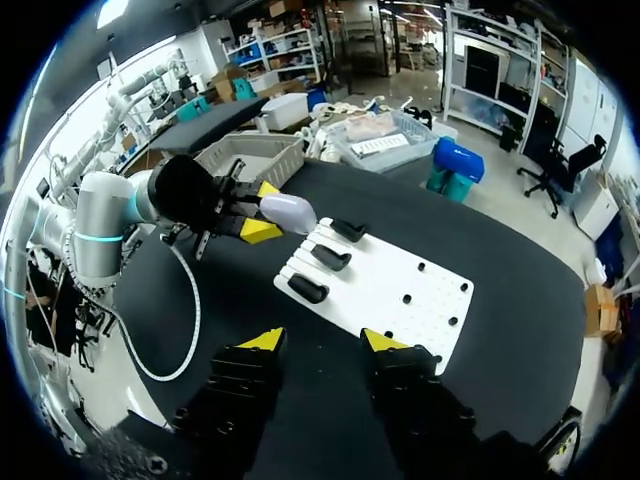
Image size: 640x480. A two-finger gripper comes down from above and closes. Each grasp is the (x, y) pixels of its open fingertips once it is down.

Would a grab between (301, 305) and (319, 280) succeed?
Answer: Yes

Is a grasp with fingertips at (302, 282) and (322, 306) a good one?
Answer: No

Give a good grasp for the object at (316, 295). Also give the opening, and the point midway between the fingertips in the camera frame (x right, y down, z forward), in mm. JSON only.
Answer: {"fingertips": [[301, 306], [319, 280]], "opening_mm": 49, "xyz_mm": [-21, 63, 312]}

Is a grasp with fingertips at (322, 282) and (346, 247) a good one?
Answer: Yes

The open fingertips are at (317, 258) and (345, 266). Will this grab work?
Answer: No

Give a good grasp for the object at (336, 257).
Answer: [[323, 274], [338, 251]]

